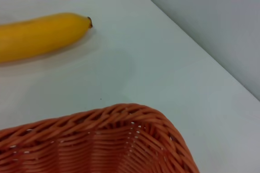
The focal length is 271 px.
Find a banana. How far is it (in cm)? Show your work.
Pixel: (22, 37)
Opposite edges: (29, 20), (34, 56)
Size in pixels = √((34 - 29)² + (56 - 20)²) = 36 px
True size ≈ 3.8 cm
Distance from the camera = focal length · true size / size in pixels = 271 · 3.8 / 36 = 28.6 cm
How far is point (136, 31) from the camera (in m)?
0.355
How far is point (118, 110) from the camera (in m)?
0.193
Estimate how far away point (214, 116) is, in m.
0.309
